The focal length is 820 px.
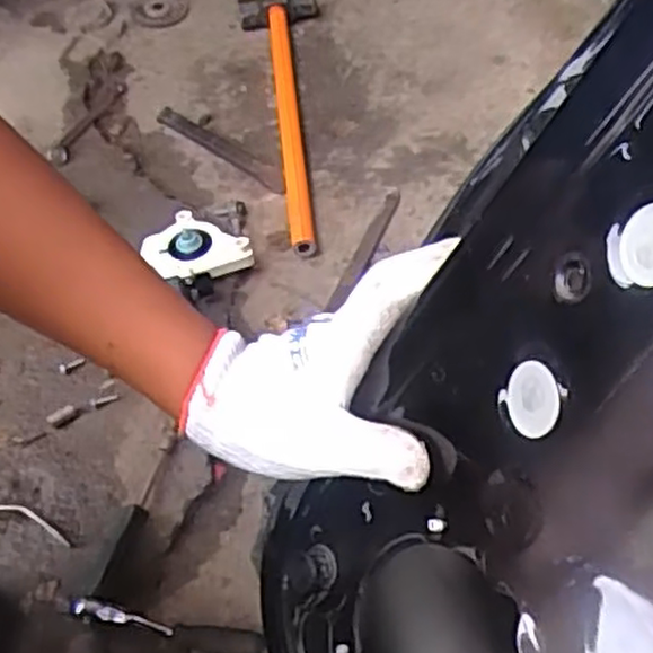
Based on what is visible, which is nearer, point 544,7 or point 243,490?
point 243,490

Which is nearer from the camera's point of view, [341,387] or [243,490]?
[341,387]

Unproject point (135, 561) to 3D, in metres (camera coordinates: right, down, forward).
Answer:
(-0.154, 0.190, 0.677)

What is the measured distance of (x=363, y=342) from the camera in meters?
0.411

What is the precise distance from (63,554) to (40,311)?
0.338 metres

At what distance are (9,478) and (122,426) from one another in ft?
0.347

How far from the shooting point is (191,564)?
0.683m

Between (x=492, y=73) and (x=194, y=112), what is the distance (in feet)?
1.197

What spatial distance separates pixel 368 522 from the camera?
438mm

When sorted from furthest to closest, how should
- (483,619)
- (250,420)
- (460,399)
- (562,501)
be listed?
(483,619), (250,420), (460,399), (562,501)

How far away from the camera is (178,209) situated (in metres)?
0.903

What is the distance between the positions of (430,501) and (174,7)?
931 millimetres

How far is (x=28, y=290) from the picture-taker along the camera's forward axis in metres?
0.421

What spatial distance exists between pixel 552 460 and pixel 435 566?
21.6 cm

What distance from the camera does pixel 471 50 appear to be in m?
0.973

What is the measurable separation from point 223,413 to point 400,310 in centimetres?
10.8

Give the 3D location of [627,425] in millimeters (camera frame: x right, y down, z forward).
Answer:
(114, 38, 306)

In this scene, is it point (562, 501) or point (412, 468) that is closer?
point (562, 501)

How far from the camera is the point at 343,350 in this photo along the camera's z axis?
1.364 ft

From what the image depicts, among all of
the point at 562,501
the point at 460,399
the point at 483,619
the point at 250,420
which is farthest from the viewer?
the point at 483,619

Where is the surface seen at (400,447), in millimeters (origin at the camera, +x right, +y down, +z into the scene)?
(36, 58, 393)

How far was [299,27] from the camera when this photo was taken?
40.72 inches

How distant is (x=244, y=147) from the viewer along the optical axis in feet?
3.209
